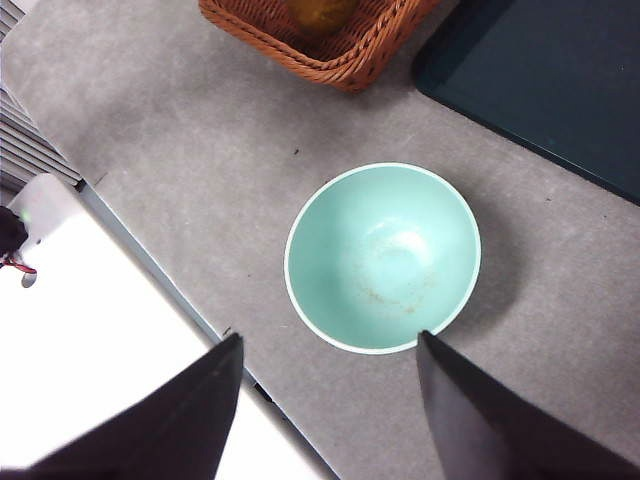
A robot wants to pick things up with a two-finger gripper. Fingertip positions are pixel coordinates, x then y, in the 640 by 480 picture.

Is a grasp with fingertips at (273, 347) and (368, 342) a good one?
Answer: No

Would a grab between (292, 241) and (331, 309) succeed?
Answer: No

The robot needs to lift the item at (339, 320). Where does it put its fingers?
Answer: [[299, 327], [359, 282]]

